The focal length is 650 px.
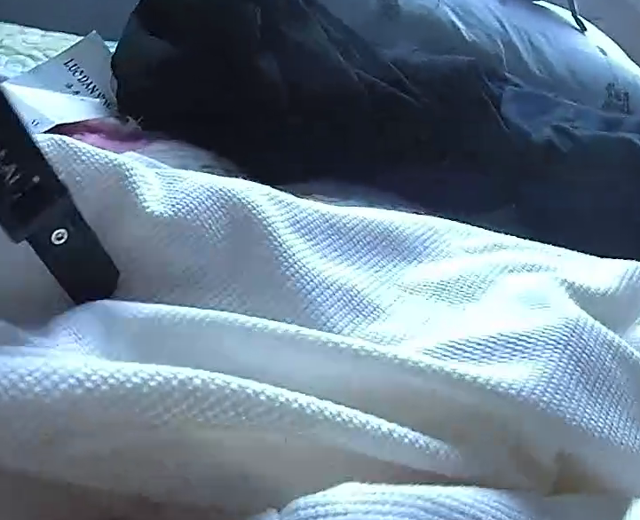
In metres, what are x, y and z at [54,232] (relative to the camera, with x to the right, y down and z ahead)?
(-0.067, -0.009, 0.158)

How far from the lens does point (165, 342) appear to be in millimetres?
130

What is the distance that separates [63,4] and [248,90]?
0.664 metres

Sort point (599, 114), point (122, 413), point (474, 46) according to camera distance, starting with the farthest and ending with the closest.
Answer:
point (474, 46) → point (599, 114) → point (122, 413)

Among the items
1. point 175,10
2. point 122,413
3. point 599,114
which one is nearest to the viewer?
point 122,413

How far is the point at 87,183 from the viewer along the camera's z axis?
0.169m

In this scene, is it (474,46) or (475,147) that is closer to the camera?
(475,147)

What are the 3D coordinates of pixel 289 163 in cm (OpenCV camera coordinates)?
(-1.9, -6.0, 40.6)

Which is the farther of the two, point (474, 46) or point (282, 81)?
point (474, 46)

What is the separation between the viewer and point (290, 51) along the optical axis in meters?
0.414

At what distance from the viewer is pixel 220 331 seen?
0.129 m

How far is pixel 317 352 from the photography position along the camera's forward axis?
12.4 centimetres

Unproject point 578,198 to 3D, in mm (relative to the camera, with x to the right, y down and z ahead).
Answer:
(179, -49, 437)

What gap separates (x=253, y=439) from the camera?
4.30 inches

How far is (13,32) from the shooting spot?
563mm

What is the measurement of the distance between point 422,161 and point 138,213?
11.40 inches

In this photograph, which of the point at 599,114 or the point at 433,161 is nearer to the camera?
the point at 433,161

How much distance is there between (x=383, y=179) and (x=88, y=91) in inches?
8.00

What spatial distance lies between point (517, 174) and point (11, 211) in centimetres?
36.3

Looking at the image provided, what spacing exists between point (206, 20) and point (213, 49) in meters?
0.022

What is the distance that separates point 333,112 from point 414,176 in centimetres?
6.7

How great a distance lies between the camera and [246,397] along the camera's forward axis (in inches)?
4.33

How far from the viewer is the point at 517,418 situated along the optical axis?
0.117 metres
